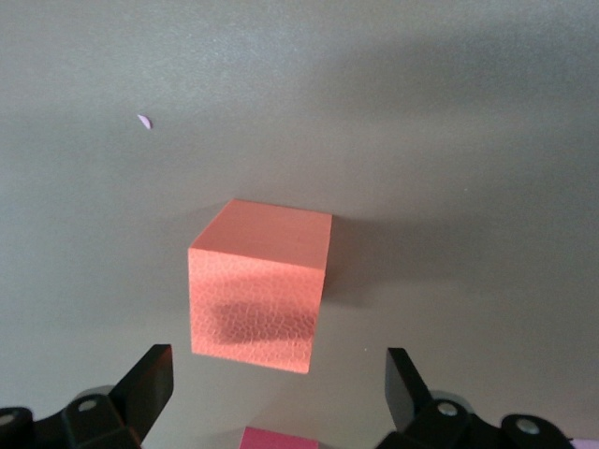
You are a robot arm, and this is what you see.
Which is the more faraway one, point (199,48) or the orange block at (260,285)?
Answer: point (199,48)
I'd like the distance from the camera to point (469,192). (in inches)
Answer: 7.5 in
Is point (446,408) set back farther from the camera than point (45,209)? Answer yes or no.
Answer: no
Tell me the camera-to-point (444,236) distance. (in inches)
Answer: 8.0 in
